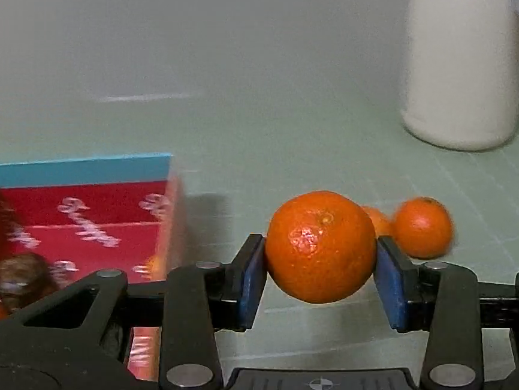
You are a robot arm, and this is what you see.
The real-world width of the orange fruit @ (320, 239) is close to 3.4 centimeters.
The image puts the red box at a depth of 30.6 centimeters.
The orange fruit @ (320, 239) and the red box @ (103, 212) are 24.1 centimeters apart.
